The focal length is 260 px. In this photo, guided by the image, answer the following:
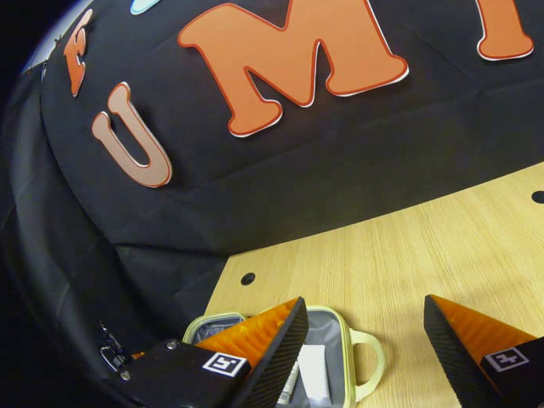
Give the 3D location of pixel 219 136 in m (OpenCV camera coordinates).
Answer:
(-0.119, -0.157, 0.516)

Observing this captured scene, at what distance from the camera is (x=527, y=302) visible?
8.91 inches

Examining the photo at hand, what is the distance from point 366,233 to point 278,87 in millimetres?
459

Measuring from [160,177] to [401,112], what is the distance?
1.947 ft

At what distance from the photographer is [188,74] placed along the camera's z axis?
427 millimetres

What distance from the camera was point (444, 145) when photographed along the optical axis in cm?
43.9

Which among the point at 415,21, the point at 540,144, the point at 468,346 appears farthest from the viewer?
the point at 540,144

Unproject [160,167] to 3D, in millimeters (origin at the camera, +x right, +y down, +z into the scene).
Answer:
(-293, -96, 594)

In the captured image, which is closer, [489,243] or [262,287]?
[489,243]

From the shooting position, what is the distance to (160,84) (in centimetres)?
45.1

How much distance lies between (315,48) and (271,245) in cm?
61.4

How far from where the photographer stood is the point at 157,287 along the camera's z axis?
0.885 metres

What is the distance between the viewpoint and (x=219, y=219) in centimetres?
70.1

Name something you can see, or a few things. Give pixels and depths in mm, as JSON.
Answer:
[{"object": "small pale-yellow suitcase", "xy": [348, 361], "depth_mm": 320}, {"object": "wooden table", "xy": [481, 256], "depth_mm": 365}, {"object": "white tube", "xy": [314, 373], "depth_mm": 362}]

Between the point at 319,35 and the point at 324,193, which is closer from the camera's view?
the point at 319,35

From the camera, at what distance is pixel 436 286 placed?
0.387 metres

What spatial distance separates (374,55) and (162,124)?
0.471 meters

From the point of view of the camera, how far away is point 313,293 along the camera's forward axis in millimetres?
559
